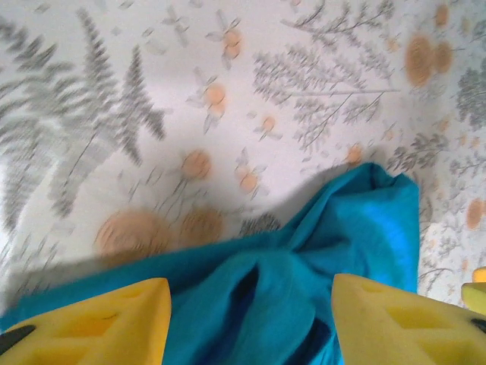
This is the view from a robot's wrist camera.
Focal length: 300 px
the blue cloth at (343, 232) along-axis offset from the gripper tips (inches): 4
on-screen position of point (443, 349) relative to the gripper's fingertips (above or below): below
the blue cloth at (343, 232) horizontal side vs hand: right
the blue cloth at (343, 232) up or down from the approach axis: down
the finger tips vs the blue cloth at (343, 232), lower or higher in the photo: lower
